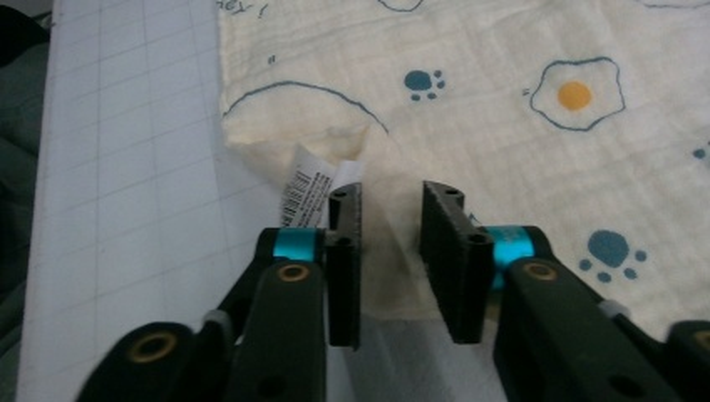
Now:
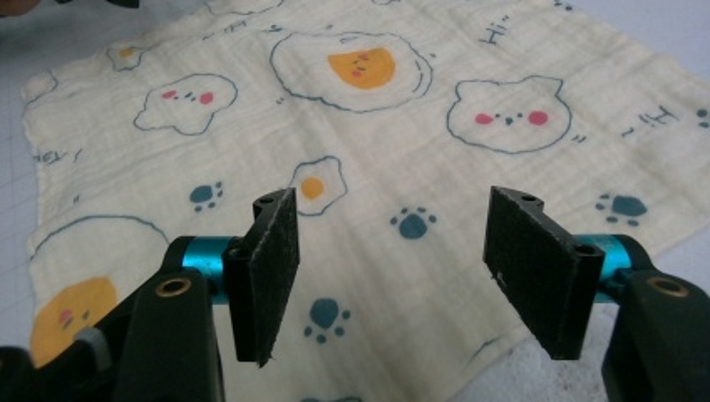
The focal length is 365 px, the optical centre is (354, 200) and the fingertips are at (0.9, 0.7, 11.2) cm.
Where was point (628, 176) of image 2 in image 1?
out of view
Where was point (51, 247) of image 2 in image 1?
[247, 107]
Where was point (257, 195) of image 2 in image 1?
[491, 96]
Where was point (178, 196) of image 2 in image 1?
[388, 78]
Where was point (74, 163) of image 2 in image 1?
[259, 19]
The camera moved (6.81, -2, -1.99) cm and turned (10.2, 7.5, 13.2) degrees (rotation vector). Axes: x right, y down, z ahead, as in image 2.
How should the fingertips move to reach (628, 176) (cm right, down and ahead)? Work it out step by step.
Same point in image 1: out of view, so can't triangulate
Depth ~ 14.2 cm
Right of the camera = (x - centre x) * depth / focal length = (628 - 354) * 14.2 / 365 = 10.7 cm
Down from the camera = (y - centre y) * depth / focal length = (176 - 200) * 14.2 / 365 = -0.9 cm
From the fingertips = (right, down, depth) - fingertips = (10.7, -0.9, 14.2) - (0.9, 0.7, 11.2) = (9.8, -1.6, 3.0) cm
Is that point where the fingertips would close? no
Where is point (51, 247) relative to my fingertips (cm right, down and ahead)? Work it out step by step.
Same point in image 1: (247, 107)
Lens distortion: small
With the camera's turn undone = (247, 107) rotated by (-10.2, -7.5, -13.2) degrees = (184, 203)
Parallax in x = 184 - 51 = 133 px
Pixels from centre = 184 - 354 = -170 px
Depth = (focal length * move right - pixels from centre * move ahead) / parallax = (365 * 6.81 - (-170) * (-1.99)) / 133 = (2485.65 - 338.3) / 133 = 2147.35 / 133 = 16.1 cm
Right of the camera ~ -13.5 cm
Down from the camera ~ 2.1 cm
From the fingertips = (right, down, depth) - fingertips = (-13.5, 2.1, 16.1) - (0.9, 0.7, 11.2) = (-14.4, 1.4, 4.9) cm
Is that point where the fingertips would close? no
